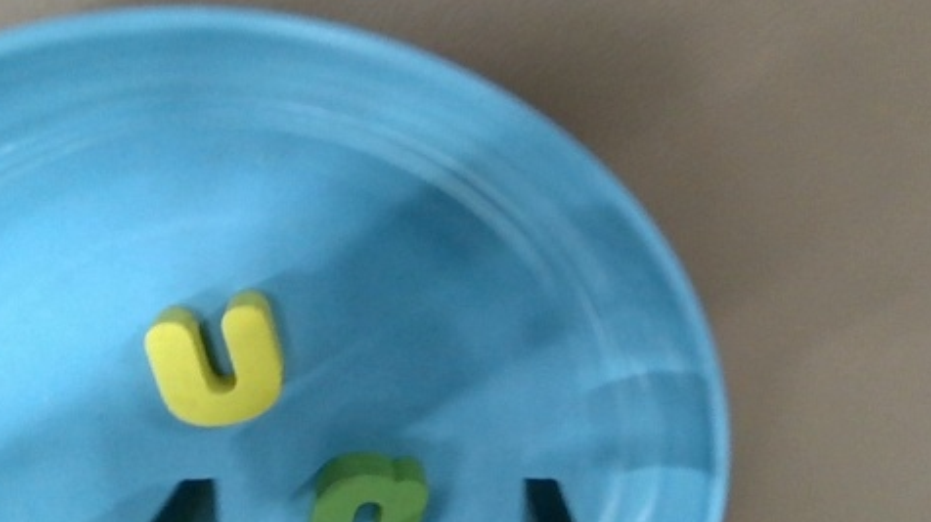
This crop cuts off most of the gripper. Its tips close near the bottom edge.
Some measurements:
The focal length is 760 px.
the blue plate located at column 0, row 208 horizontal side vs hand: left
